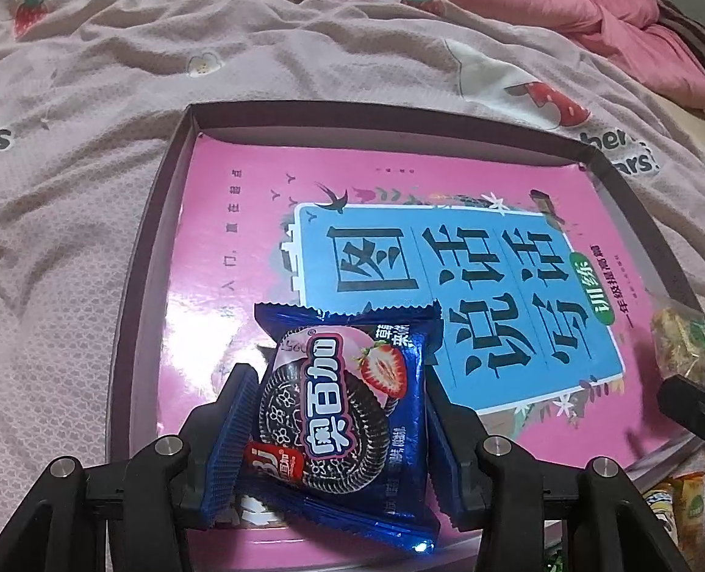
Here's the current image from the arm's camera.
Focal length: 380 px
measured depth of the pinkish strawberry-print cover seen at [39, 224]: 14.4 cm
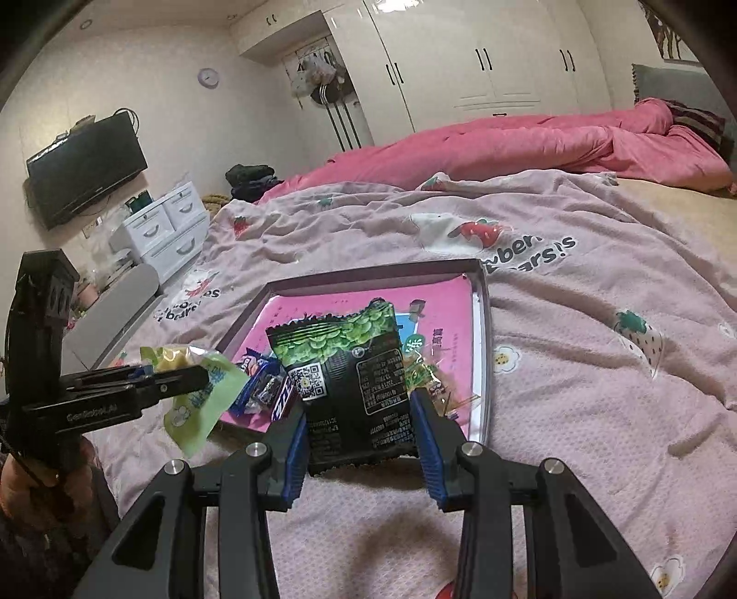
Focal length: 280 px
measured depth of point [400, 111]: 198.5 cm
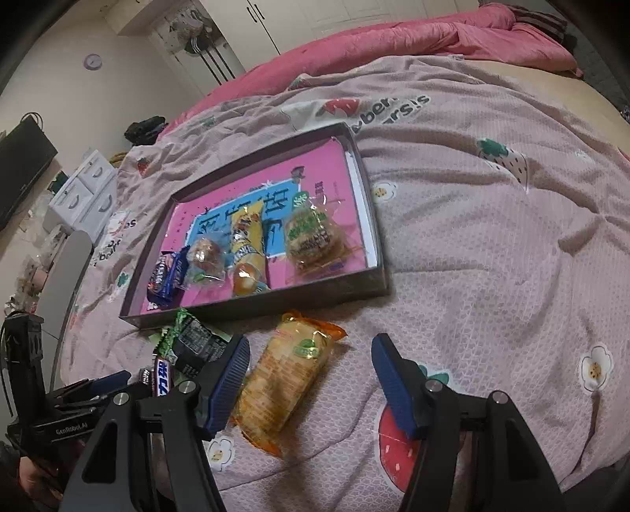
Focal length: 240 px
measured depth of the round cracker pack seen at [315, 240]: 17.0 cm
